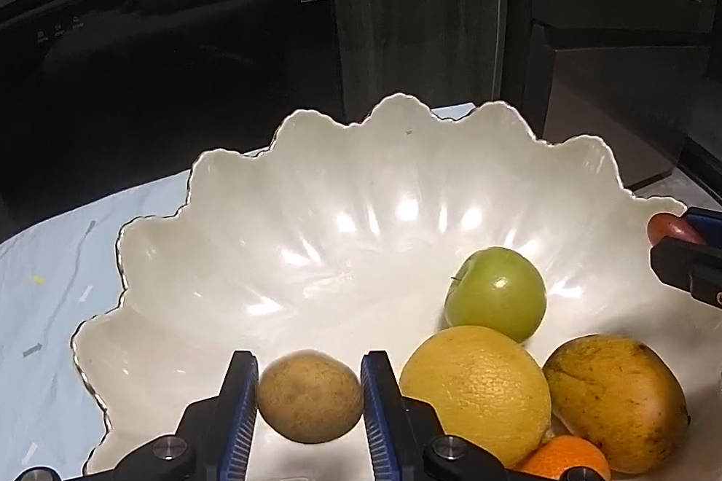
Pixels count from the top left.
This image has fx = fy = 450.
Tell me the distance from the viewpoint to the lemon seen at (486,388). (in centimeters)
The camera is 13.7 cm from the lemon seen at (486,388).

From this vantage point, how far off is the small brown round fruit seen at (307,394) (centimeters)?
It's roughly 10.2 cm from the lens.

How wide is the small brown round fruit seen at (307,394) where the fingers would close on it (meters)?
Approximately 0.026 m.

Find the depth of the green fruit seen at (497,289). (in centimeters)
It's 17.5 cm away.

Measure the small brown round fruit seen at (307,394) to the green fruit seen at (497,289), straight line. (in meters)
Just about 0.109 m.

